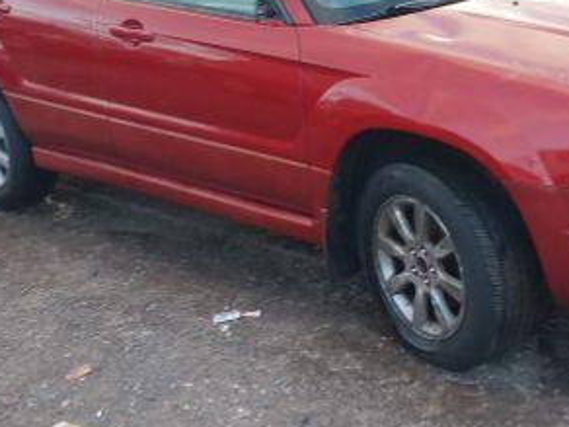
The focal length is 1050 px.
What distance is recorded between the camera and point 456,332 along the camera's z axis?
11.6 ft

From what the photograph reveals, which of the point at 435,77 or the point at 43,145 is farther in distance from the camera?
the point at 43,145

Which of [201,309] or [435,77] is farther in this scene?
[201,309]

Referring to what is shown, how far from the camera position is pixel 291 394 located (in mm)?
3703

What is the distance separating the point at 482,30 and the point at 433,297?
37.1 inches

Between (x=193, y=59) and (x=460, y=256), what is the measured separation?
139 cm

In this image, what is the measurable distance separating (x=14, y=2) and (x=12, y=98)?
476mm

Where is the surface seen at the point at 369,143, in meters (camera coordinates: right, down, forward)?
(0.30, -0.25, 3.72)

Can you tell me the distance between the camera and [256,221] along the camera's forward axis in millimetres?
4208

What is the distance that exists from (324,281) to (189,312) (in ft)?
1.91

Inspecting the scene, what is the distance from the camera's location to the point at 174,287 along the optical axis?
4638 millimetres

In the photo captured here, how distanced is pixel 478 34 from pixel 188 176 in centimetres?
146

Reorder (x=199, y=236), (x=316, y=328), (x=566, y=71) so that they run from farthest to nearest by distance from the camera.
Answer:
(x=199, y=236)
(x=316, y=328)
(x=566, y=71)

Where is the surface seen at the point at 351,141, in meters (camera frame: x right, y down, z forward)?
(0.24, -0.25, 3.70)

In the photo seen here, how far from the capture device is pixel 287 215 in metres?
4.06

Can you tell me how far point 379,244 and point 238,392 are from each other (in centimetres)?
71

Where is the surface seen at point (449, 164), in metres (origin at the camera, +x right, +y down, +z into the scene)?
(0.55, -0.16, 3.50)

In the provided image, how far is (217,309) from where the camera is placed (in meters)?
4.39

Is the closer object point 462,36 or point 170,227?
point 462,36

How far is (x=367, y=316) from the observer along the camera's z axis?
13.8 ft

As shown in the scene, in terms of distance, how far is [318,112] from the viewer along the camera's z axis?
3.73 m

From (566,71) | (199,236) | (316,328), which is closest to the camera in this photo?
(566,71)

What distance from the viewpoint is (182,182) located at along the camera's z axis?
4.48 metres
